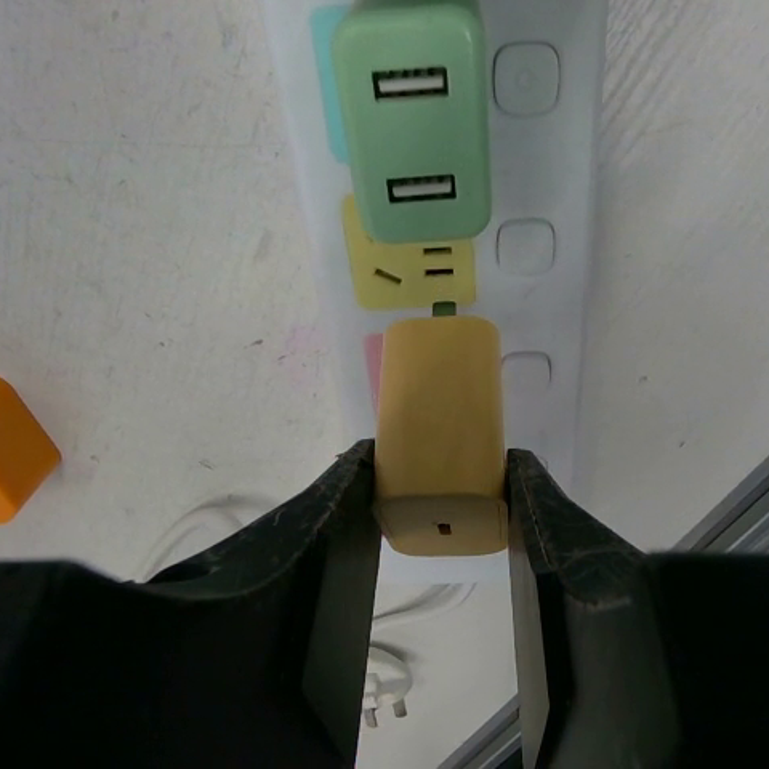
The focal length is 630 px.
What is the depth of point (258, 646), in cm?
6.6
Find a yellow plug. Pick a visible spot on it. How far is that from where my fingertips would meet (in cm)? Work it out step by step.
Where the fingertips would meet: at (447, 461), depth: about 14.9 cm
Yellow plug: at (441, 505), depth: about 12.8 cm
Ahead = object depth - fingertip depth = 12.8 - 14.9 = -2.1 cm
Right of the fingertips: about 0.0 cm
Down from the fingertips: about 0.7 cm
Straight-line distance = sqrt(ahead^2 + right^2 + down^2) = sqrt((-2.1)^2 + 0.0^2 + 0.7^2) = 2.2 cm
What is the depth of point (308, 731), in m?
0.09
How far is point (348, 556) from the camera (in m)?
0.11
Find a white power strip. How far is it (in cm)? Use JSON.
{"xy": [534, 249], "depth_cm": 17.2}
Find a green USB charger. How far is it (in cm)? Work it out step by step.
Location: (409, 56)
Opposite edges: (342, 124), (486, 115)
Span in the image = sqrt((486 - 342)^2 + (124 - 115)^2) = 144 px
True span: about 2.5 cm
Distance = focal length * true span / span in the image = 630 * 2.5 / 144 = 10.9 cm
